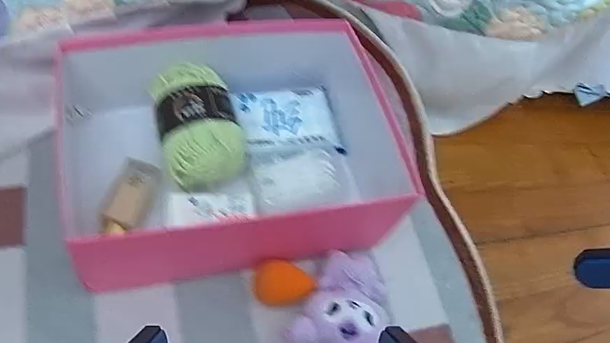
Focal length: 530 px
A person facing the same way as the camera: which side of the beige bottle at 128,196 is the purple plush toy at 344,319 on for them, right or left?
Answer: right
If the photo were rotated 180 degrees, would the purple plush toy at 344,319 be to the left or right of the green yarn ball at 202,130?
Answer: left
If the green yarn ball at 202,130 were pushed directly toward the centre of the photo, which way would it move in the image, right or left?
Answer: right
